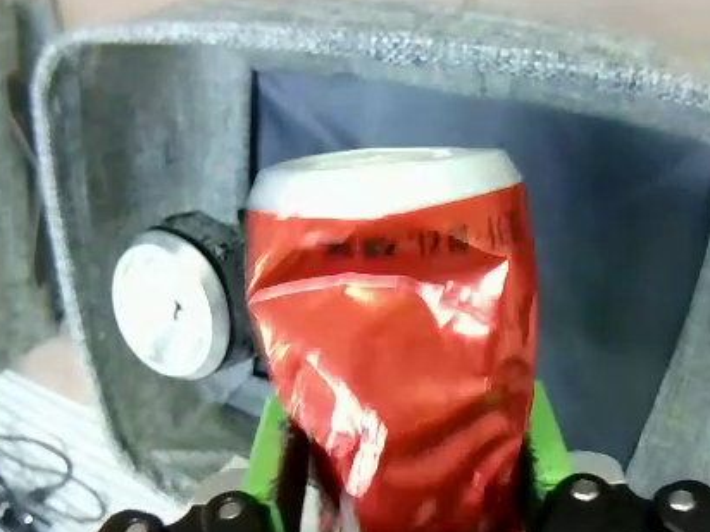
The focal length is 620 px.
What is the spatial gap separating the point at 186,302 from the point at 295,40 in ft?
0.285

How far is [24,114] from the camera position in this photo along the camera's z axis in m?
0.310

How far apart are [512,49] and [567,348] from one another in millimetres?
162

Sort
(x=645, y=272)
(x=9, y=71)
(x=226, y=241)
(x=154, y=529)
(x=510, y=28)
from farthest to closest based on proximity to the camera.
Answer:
(x=9, y=71) > (x=645, y=272) > (x=226, y=241) > (x=510, y=28) > (x=154, y=529)

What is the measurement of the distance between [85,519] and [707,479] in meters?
0.778

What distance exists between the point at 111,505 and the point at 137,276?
0.639 meters

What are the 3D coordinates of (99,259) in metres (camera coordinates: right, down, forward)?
(-0.111, -0.003, 0.257)

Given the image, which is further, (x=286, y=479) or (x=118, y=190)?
(x=118, y=190)

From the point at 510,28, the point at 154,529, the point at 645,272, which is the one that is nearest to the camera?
the point at 154,529

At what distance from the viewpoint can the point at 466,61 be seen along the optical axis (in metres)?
0.145

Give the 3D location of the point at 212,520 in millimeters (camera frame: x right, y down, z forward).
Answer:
(-25, 45, 103)

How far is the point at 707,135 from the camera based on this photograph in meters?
0.202

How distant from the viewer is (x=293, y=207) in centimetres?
10.9

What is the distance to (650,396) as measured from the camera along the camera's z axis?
0.253m

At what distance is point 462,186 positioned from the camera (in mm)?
106

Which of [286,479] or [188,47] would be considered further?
[188,47]

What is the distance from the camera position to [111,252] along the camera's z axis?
0.865 feet

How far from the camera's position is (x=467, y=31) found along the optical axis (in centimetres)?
16.6

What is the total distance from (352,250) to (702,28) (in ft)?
0.608

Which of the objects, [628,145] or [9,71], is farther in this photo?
[9,71]

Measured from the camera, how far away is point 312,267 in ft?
0.354

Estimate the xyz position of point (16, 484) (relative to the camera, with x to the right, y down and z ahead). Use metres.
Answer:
(-0.485, 0.306, 0.768)

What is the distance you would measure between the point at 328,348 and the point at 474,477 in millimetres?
37
